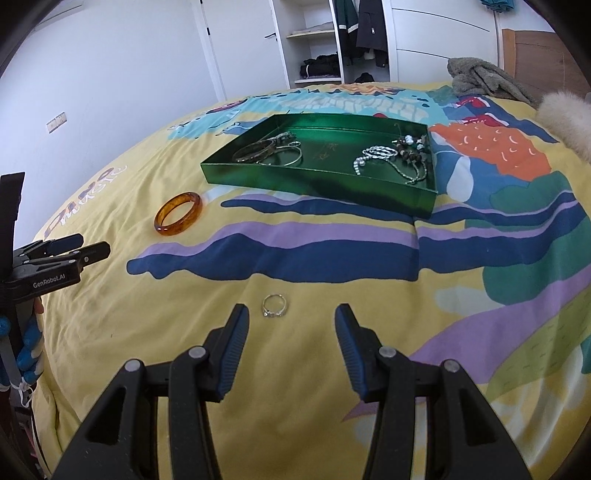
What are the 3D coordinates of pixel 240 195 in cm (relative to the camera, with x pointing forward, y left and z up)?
(26.3, 6.2, 6.4)

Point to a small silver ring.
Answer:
(274,305)

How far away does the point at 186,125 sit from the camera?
26.54 inches

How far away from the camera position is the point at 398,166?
26.0 centimetres

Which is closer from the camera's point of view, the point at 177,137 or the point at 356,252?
the point at 356,252

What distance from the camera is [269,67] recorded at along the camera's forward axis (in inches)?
64.94

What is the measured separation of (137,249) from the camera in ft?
0.800

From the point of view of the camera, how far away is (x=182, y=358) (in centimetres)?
6.9

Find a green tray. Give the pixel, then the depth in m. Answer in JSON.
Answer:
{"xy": [318, 185], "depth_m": 0.231}

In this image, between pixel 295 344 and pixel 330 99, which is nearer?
pixel 295 344

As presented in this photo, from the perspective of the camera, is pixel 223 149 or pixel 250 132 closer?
pixel 223 149

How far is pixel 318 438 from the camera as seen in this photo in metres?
0.091

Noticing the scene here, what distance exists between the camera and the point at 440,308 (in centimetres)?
13.0

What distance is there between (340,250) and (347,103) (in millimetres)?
455

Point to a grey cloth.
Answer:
(480, 78)

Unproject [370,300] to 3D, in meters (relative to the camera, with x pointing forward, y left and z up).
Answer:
(0.152, -0.056, -0.036)

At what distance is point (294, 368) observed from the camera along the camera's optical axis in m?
0.128

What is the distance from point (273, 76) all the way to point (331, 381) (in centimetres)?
237.1

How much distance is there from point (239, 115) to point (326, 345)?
672 mm

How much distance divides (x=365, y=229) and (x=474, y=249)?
0.104 metres
